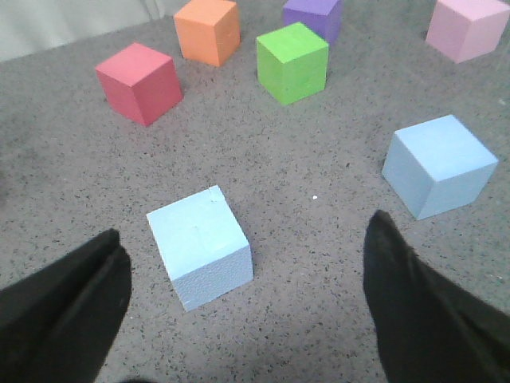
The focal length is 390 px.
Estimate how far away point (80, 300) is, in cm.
8.0
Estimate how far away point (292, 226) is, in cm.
35.5
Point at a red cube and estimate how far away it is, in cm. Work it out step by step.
Location: (139, 80)
Endpoints: (122, 50), (161, 115)
Size in the image = sqrt((161 - 122)**2 + (115 - 50)**2) = 76 px
Physical size ~ 8.3 cm
Depth = focal length * physical size / size in the image = 390 * 8.3 / 76 = 42.6 cm
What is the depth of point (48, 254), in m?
0.351
